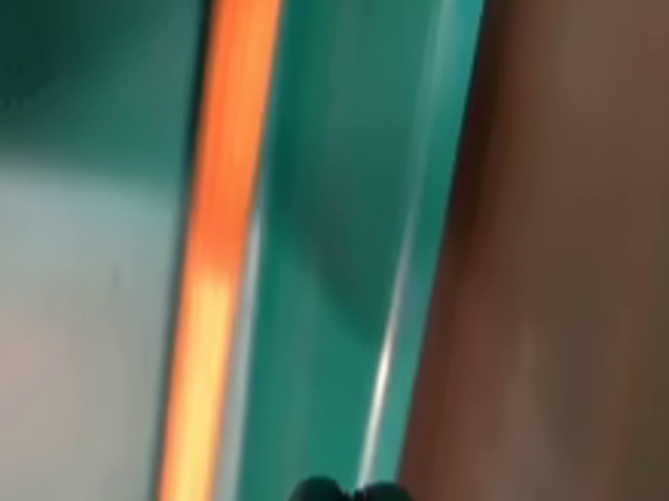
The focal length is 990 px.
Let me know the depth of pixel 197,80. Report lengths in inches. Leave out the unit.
4.2
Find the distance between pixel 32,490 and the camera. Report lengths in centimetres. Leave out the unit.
12.7
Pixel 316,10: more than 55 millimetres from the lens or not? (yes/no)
yes
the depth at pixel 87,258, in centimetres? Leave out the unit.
11.4
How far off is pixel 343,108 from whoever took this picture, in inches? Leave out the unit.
4.1
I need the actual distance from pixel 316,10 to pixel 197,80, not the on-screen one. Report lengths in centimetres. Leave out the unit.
1.5
